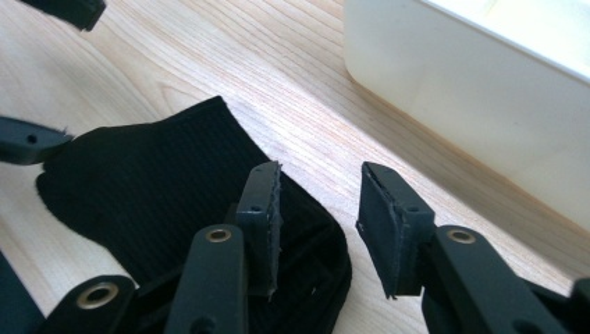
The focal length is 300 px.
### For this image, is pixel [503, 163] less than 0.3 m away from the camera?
yes

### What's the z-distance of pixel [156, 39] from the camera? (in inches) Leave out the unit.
8.3

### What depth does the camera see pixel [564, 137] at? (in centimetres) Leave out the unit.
10.4

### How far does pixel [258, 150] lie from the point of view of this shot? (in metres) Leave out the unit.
0.164

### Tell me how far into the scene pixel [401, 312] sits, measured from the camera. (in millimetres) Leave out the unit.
136

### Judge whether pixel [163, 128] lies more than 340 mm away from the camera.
no

